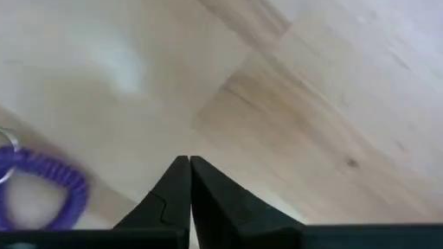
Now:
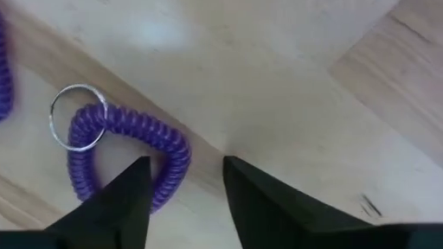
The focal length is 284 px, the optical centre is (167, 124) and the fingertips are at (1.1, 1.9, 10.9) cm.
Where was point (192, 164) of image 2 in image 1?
[90, 199]
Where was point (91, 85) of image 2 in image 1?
[5, 129]
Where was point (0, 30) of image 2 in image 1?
out of view
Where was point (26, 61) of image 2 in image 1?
out of view
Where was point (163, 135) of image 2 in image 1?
[65, 174]
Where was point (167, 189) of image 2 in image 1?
[68, 220]
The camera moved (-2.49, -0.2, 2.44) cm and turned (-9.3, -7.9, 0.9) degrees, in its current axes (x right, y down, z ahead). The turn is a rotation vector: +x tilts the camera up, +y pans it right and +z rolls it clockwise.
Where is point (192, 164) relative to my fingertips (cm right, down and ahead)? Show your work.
Same point in image 1: (90, 199)
Lens distortion: small
With the camera's turn undone = (90, 199) rotated by (9.3, 7.9, -0.9) degrees = (133, 151)
Disparity in x = 133 - 192 = -59 px
Pixels from centre = 133 - 167 = -34 px
Depth = (focal length * move right - pixels from centre * move ahead) / disparity = (284 * (-2.49) - (-34) * 2.44) / (-59) = (-707.16 - (-82.96)) / (-59) = -624.2 / (-59) = 10.6 cm
Right of the camera = (x - centre x) * depth / focal length = (192 - 167) * 10.6 / 284 = 0.9 cm
Down from the camera = (y - centre y) * depth / focal length = (164 - 124) * 10.6 / 284 = 1.5 cm
From the fingertips = (right, down, depth) - fingertips = (0.9, 1.5, 10.6) - (1.1, 1.9, 10.9) = (-0.2, -0.4, -0.3) cm
Would the fingertips close on that exact spot? yes
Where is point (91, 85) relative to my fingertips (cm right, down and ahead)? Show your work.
Same point in image 1: (5, 129)
Lens distortion: small
With the camera's turn undone = (5, 129) rotated by (9.3, 7.9, -0.9) degrees = (52, 86)
Disparity in x = 52 - 91 = -39 px
Pixels from centre = 52 - 167 = -115 px
Depth = (focal length * move right - pixels from centre * move ahead) / disparity = (284 * (-2.49) - (-115) * 2.44) / (-39) = (-707.16 - (-280.6)) / (-39) = -426.56 / (-39) = 10.9 cm
Right of the camera = (x - centre x) * depth / focal length = (91 - 167) * 10.9 / 284 = -2.9 cm
Down from the camera = (y - centre y) * depth / focal length = (85 - 124) * 10.9 / 284 = -1.5 cm
From the fingertips = (right, down, depth) - fingertips = (-2.9, -1.5, 10.9) - (1.1, 1.9, 10.9) = (-4.0, -3.4, 0.0) cm
Would the fingertips close on that exact spot? no
